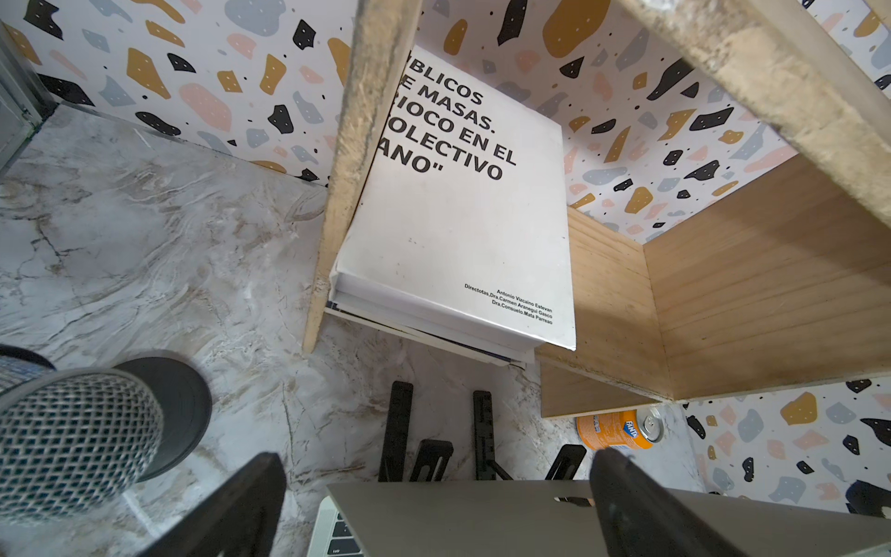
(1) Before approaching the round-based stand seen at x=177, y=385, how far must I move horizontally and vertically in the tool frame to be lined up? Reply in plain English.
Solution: In gripper coordinates, pointing the fingers straight at the round-based stand seen at x=177, y=385 calls for a shift of 276 millimeters left and 144 millimeters down.
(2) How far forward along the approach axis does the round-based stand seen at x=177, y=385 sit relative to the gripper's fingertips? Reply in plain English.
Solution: The forward distance from the fingertips along the approach axis to the round-based stand seen at x=177, y=385 is 190 millimeters.
